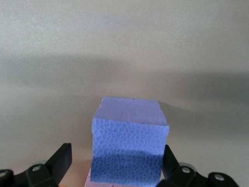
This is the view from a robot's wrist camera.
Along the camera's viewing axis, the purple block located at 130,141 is 12.1 cm out.
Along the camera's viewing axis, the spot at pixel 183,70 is 15.9 cm out.
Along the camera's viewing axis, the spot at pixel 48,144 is 18.7 cm out.
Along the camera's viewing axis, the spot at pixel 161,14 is 14.6 cm out.
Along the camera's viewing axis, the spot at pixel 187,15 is 14.6 cm out.
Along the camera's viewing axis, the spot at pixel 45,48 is 15.8 cm out.
